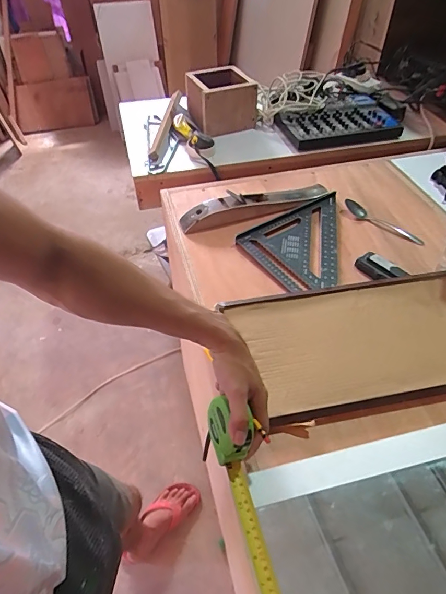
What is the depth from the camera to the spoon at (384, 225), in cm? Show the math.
Edge pixels: (344, 200), (422, 245)
Real size parallel to the image plane ≈ 20.4 cm
Size in pixels = √((422 - 344)² + (245 - 200)²) = 90 px
Focal length ≈ 390 px
Distance = focal length × real size / size in pixels = 390 × 20.4 / 90 = 88.4 cm
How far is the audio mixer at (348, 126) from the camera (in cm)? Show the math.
Edge pixels: (274, 125), (406, 107)
Real size parallel to the image plane ≈ 40.7 cm
Size in pixels = √((406 - 274)² + (125 - 107)²) = 133 px
Distance = focal length × real size / size in pixels = 390 × 40.7 / 133 = 119.3 cm
